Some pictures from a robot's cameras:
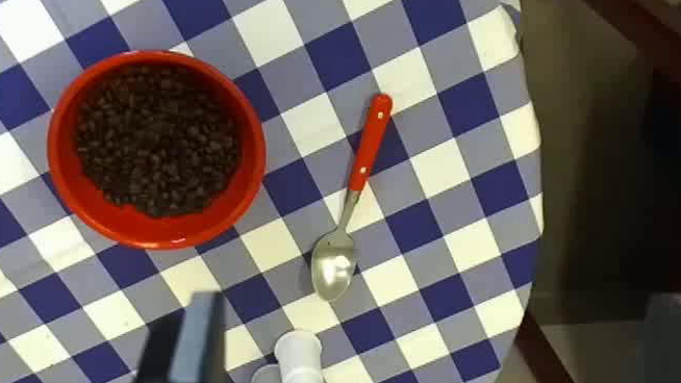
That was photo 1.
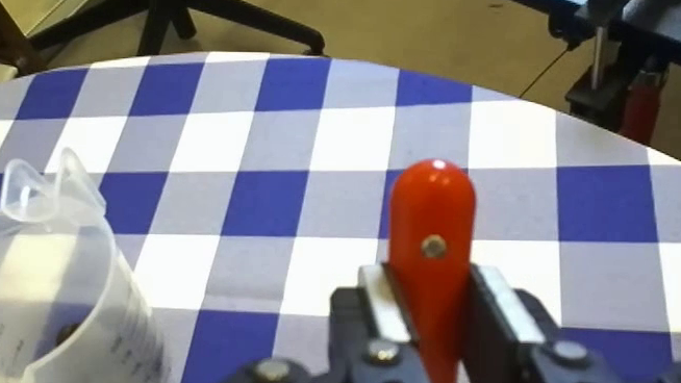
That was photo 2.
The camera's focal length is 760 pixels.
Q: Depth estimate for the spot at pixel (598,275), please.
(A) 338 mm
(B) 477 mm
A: A
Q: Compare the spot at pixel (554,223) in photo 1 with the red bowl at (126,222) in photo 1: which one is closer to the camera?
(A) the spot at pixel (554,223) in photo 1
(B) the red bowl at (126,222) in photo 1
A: B
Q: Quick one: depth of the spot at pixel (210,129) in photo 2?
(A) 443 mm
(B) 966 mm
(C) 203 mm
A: A
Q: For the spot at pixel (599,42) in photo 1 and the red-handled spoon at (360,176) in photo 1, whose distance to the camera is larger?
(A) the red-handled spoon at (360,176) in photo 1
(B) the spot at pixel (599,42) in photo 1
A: B
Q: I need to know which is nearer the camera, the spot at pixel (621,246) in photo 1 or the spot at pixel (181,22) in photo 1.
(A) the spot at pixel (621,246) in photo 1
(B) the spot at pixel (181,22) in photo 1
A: B
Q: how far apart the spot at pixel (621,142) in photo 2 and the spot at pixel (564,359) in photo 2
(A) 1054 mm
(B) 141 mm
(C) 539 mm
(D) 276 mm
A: D
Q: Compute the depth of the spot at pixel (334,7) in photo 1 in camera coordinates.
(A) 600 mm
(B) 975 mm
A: A
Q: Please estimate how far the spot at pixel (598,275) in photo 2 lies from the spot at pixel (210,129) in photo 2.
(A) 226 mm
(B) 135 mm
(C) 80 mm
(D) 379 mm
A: A
